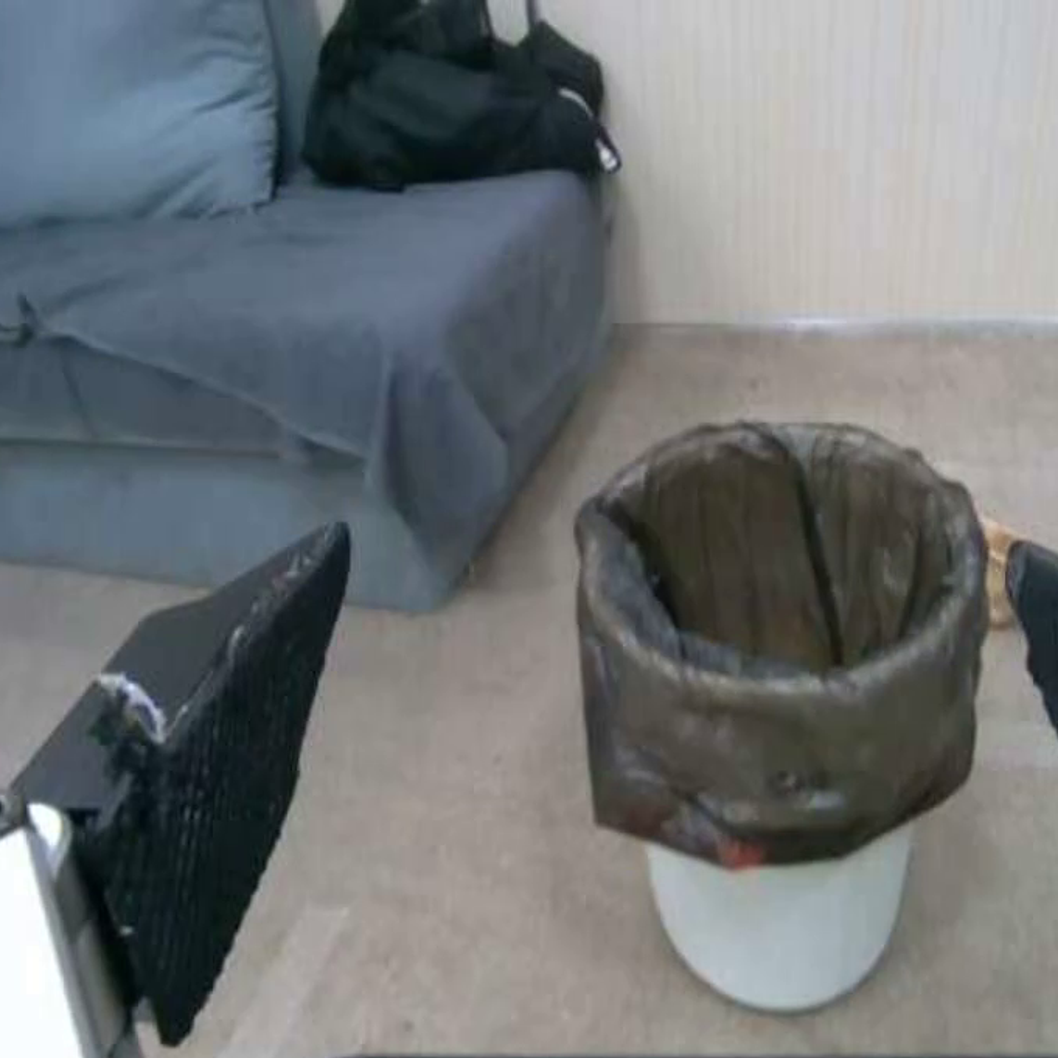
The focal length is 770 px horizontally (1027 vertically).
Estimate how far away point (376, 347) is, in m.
0.794
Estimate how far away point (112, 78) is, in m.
1.257
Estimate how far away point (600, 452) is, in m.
1.187
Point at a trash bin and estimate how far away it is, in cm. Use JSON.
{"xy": [785, 603], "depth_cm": 64.5}
